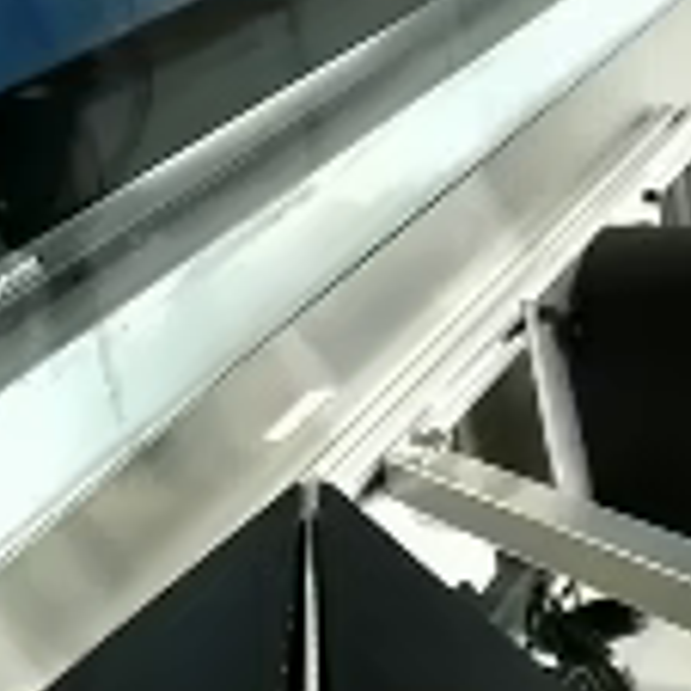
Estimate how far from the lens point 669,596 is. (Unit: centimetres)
43.3 cm

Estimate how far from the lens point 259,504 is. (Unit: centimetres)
48.5 cm

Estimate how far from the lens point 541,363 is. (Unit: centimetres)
62.3 cm

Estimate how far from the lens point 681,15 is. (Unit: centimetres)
79.8 cm

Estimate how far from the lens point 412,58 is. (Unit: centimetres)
57.3 cm

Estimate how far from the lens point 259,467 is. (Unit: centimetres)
48.5 cm

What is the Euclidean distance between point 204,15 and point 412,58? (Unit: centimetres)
13.0 cm

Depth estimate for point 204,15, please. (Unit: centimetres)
46.4 cm

